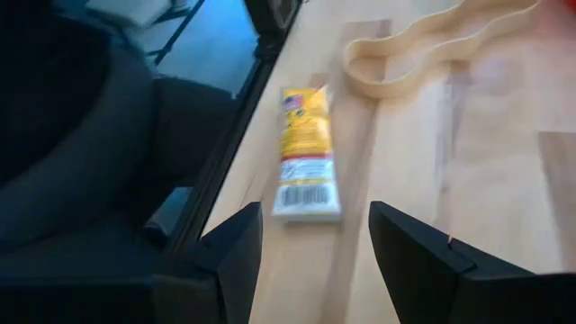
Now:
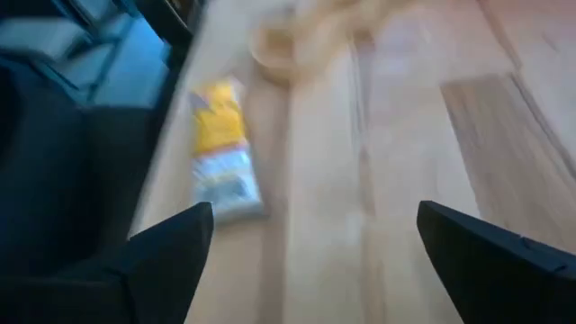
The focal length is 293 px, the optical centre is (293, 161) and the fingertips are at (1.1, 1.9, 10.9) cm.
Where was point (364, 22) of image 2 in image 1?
[463, 52]
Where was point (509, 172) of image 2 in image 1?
out of view
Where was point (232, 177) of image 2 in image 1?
[314, 183]
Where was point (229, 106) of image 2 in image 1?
[318, 113]
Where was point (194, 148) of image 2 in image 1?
[280, 146]
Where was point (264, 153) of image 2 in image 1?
[344, 164]
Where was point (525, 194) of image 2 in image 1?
out of view
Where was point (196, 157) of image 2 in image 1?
[281, 156]
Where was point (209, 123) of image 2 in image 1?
[295, 125]
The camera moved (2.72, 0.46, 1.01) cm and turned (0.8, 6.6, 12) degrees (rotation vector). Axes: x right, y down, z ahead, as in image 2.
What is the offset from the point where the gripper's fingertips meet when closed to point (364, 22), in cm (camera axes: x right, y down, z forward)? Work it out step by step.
Match in image 1: (463, 52)
Lens distortion: small
Corrected for the turn = (463, 52) rotated by (-0.8, -6.6, -12) degrees = (396, 35)
Disparity in x = 396 - 364 = 32 px
Pixels from centre = 396 - 293 = 103 px
Depth = (focal length × move right - pixels from centre × move ahead) / disparity = (293 × 2.72 - 103 × 1.01) / 32 = (796.96 - 104.03) / 32 = 692.93 / 32 = 21.7 cm
Right of the camera = (x - centre x) × depth / focal length = (364 - 293) × 21.7 / 293 = 5.3 cm
Down from the camera = (y - centre y) × depth / focal length = (22 - 161) × 21.7 / 293 = -10.3 cm
From the fingertips = (right, down, depth) - fingertips = (5.3, -10.3, 21.7) - (1.1, 1.9, 10.9) = (4.2, -12.2, 10.8) cm
Is that point where the fingertips would close? no
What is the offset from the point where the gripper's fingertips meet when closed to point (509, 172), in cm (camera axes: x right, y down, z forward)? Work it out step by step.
Match in image 1: out of view, so can't triangulate
Depth by eye ≈ 12.9 cm
Right of the camera ≈ 9.7 cm
Down from the camera ≈ 0.5 cm
From the fingertips = (right, down, depth) - fingertips = (9.7, 0.5, 12.9) - (1.1, 1.9, 10.9) = (8.6, -1.4, 2.0) cm
Is that point where the fingertips would close? no
